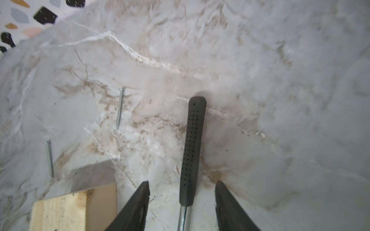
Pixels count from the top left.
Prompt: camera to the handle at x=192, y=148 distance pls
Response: Approximately 0.14 m

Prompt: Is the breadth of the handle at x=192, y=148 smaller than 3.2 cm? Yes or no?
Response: Yes

